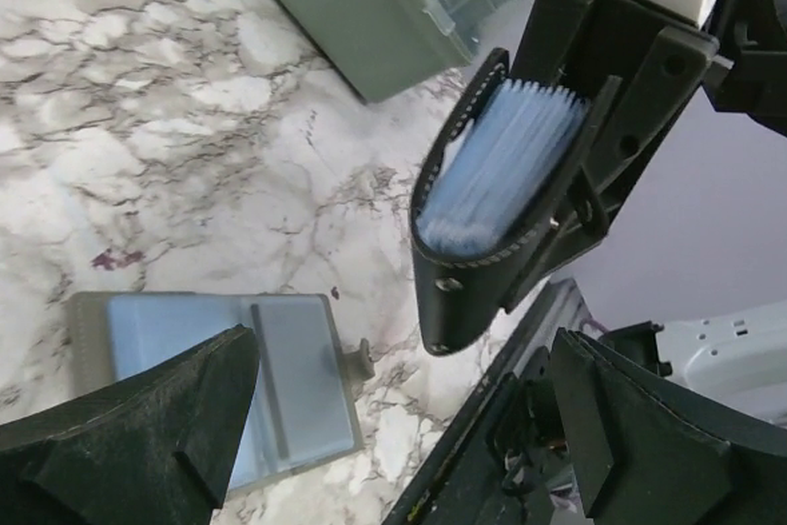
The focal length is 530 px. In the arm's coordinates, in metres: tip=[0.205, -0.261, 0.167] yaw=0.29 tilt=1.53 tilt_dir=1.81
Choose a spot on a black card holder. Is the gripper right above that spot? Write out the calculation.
Black card holder: pixel (462, 290)
Spot straight below the gripper: (132, 451)
Error right in the image ≈ 0.003 m
Error up in the image ≈ 0.011 m
Image right, in the arm's axes = (cos(yaw), sin(yaw)) = (cos(0.29), sin(0.29)) = (0.958, 0.286)
Image up, in the arm's axes = (-sin(yaw), cos(yaw)) = (-0.286, 0.958)
Move = error right × image right + error up × image up = 0.003 × (0.958, 0.286) + 0.011 × (-0.286, 0.958) = (0.000, 0.011) m
New position = tip + move = (0.205, -0.261) + (0.000, 0.011) = (0.205, -0.250) m
Length of the move = √(0.000² + 0.011²) = 0.011 m
Lined up (within 0.02 m)? 0.011 < 0.02, so yes
